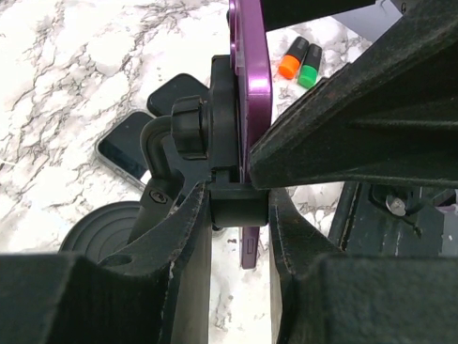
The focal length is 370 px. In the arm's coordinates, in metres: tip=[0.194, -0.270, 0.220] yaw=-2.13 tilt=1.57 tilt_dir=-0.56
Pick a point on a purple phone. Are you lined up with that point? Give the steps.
Purple phone: at (251, 63)
Spot straight below the gripper: (242, 190)
Error right in the image ≈ -0.018 m, after correcting for the viewing angle (in raw pixels, the point is right of the landing spot)
Error up in the image ≈ 0.006 m
Image right, in the arm's axes = (cos(yaw), sin(yaw)) = (cos(-2.13), sin(-2.13)) = (-0.531, -0.848)
Image up, in the arm's axes = (-sin(yaw), cos(yaw)) = (0.848, -0.531)
Move = error right · image right + error up · image up = -0.018 · (-0.531, -0.848) + 0.006 · (0.848, -0.531) = (0.015, 0.012) m
Goal = tip + move = (0.194, -0.270) + (0.015, 0.012) = (0.209, -0.258) m
Distance to move = √(0.015² + 0.012²) = 0.019 m
Lined up (within 0.02 m)? 0.019 < 0.02, so yes
